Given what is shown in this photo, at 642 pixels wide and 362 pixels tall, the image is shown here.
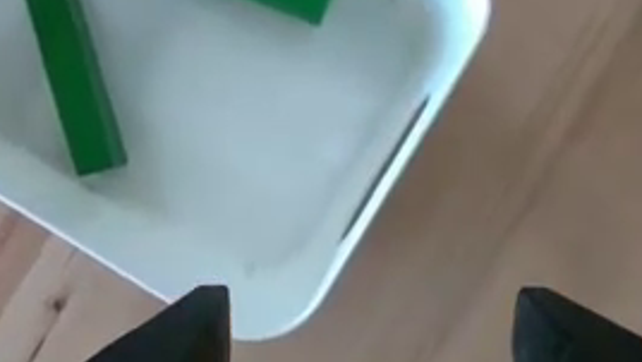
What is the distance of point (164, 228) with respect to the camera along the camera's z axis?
1.013 feet

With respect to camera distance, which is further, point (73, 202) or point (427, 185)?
point (427, 185)

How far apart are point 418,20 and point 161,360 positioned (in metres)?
0.250

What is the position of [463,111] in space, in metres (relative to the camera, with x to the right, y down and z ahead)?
(0.057, -0.028, 0.315)

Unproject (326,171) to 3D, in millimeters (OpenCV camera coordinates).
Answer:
(2, -4, 312)

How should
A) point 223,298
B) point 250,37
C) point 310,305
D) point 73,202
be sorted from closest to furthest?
point 223,298, point 310,305, point 73,202, point 250,37

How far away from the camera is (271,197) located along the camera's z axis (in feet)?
1.024

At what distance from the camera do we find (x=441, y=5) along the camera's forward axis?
28.2 cm

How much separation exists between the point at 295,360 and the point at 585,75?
165 millimetres

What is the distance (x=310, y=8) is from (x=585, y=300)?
0.162 m

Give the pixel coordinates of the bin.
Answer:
(334, 255)

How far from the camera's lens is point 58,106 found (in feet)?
0.940

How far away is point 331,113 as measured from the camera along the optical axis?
0.312 metres

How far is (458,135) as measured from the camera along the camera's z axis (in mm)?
315

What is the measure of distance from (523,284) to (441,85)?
10.8cm

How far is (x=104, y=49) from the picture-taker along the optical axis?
12.19 inches

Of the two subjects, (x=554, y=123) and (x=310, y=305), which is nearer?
(x=310, y=305)

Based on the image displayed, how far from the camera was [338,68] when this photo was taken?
311mm
